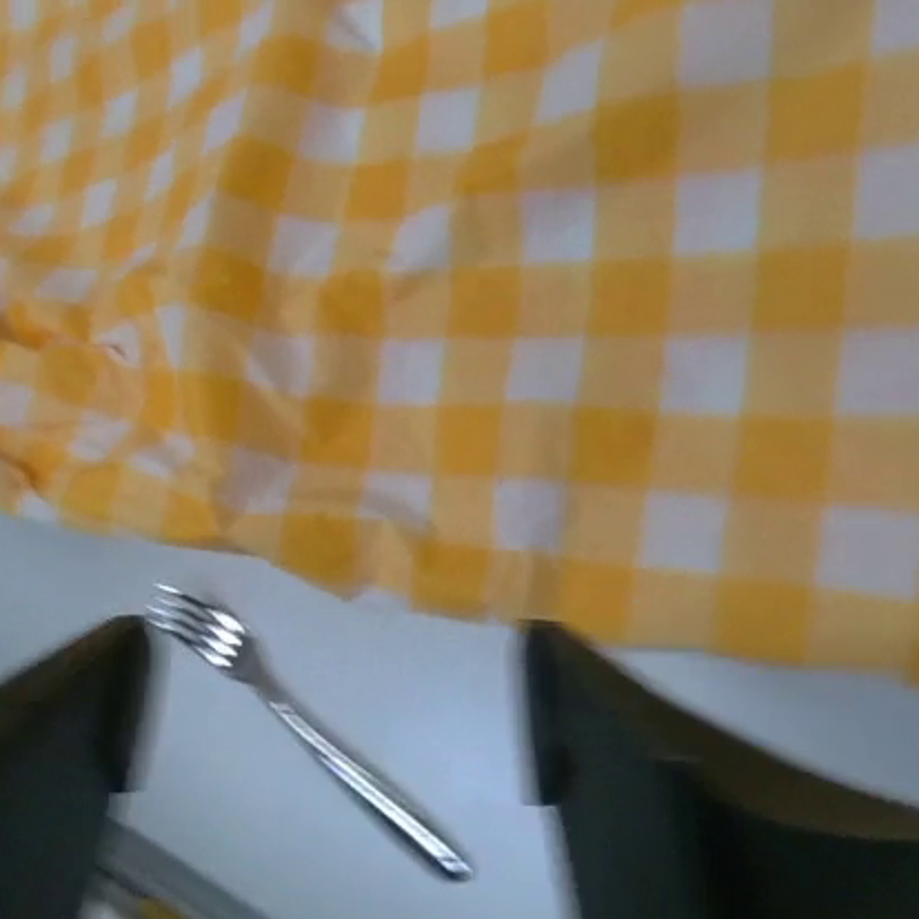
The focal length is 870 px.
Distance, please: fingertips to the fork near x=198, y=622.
Approx. 303 mm.
